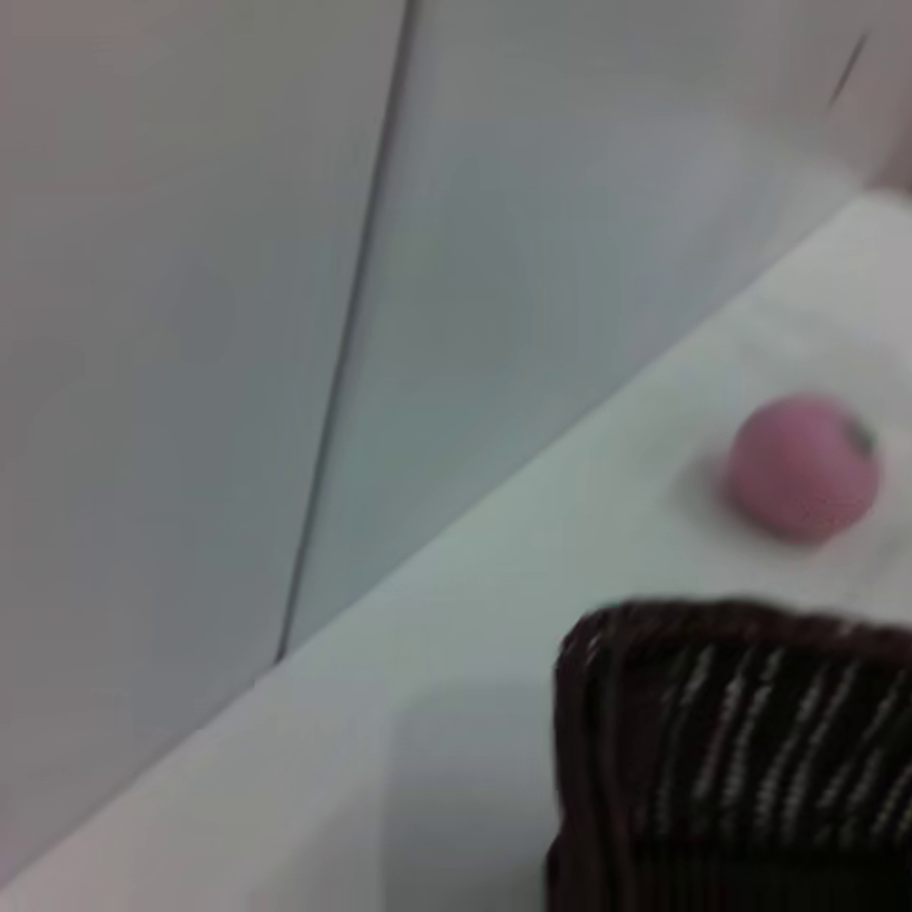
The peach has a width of 62 mm.
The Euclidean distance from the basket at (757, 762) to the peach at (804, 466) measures 152 mm.
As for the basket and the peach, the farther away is the peach.
